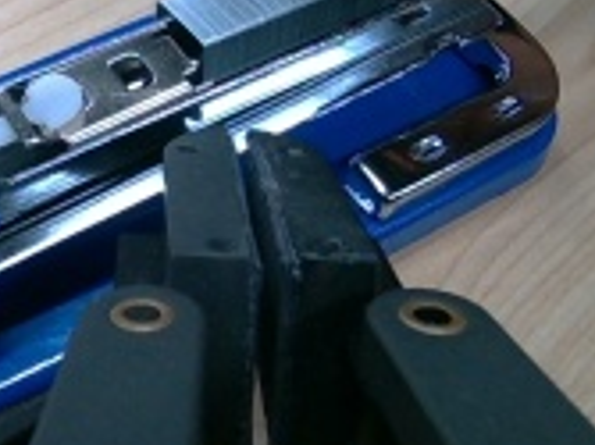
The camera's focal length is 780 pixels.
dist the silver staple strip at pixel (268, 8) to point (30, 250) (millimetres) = 47
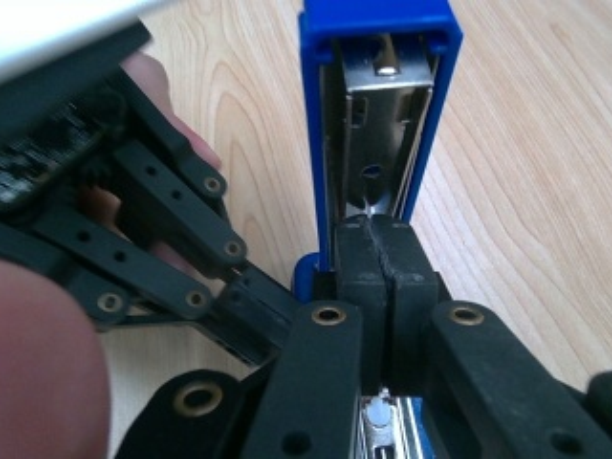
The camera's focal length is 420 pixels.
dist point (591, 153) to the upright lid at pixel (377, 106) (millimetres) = 191
